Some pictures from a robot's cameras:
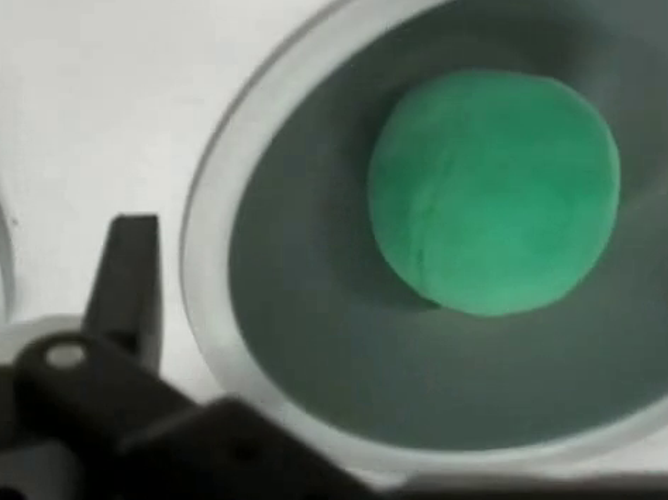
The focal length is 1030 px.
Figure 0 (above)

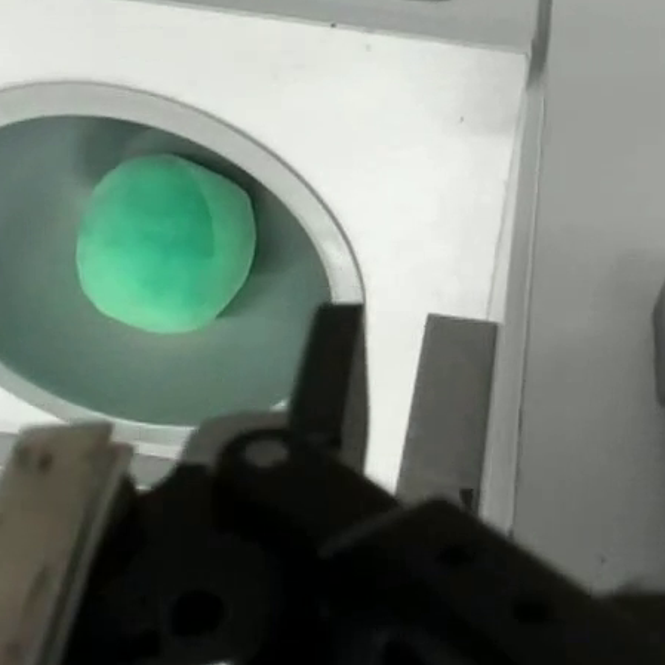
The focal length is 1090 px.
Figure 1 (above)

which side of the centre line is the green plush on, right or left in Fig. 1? Left
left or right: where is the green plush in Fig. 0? Right
